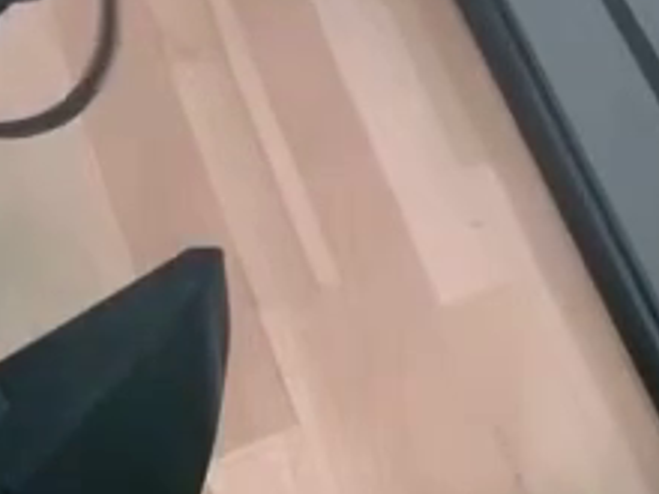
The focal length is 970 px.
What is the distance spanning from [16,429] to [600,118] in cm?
201.7

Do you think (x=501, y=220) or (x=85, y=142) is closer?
(x=85, y=142)

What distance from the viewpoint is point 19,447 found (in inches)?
2.61

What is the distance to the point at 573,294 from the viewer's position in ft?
1.726

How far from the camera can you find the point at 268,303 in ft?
1.466

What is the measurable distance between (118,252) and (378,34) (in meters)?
0.204

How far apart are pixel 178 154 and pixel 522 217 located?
0.195m

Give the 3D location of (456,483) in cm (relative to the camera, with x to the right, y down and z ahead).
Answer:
(5.9, 10.7, 45.3)

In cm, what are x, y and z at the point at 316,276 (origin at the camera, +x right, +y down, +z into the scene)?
(-0.6, 1.3, 46.2)

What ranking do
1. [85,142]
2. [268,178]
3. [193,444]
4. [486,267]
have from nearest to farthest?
[193,444] → [85,142] → [268,178] → [486,267]

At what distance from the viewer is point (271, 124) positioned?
48.4 centimetres

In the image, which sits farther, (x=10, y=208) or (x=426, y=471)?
(x=426, y=471)

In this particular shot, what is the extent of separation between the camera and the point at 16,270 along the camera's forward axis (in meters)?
0.403

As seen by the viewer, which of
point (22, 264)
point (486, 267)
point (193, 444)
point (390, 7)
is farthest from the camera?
point (390, 7)

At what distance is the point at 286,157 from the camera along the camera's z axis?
480 mm

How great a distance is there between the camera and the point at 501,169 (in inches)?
21.18

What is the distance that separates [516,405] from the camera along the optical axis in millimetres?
484

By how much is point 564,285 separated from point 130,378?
46.9 centimetres

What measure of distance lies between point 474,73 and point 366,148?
0.099m

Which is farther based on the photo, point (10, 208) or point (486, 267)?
point (486, 267)

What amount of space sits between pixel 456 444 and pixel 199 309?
379 mm

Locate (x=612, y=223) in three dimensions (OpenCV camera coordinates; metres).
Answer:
(0.157, -0.014, 0.532)

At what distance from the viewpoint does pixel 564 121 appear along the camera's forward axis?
550 mm
